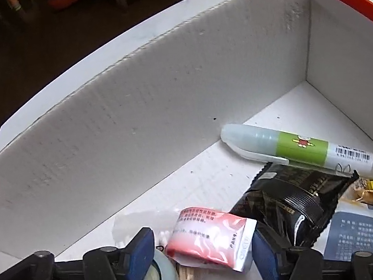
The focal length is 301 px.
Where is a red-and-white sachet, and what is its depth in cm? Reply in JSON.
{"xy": [211, 243], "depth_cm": 15.8}
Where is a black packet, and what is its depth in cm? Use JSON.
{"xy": [295, 201], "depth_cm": 15.7}
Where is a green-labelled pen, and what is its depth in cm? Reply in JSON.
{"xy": [307, 148], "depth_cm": 19.7}
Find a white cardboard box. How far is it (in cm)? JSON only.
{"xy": [126, 120], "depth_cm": 16.7}
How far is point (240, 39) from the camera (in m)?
0.17
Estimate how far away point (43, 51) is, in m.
1.63
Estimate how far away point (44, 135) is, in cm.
14.0
